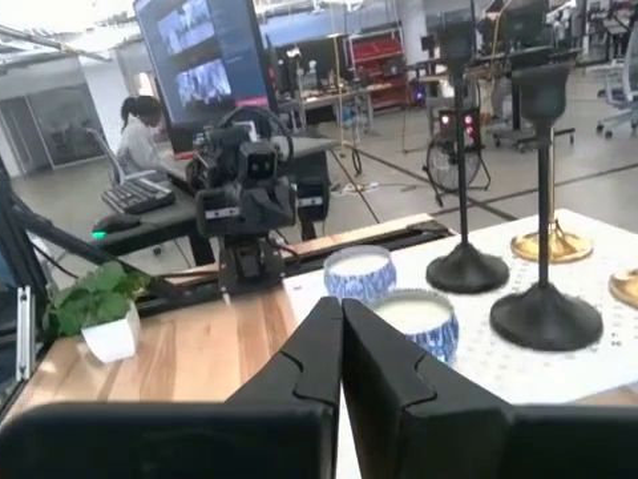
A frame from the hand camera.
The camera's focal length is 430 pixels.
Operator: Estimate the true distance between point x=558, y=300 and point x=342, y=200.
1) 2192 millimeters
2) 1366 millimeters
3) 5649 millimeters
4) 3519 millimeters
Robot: 4
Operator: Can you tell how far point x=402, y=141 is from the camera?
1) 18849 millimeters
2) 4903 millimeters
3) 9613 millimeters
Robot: 2
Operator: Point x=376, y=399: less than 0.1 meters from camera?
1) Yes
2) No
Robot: 1
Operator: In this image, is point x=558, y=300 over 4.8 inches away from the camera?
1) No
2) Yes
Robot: 2
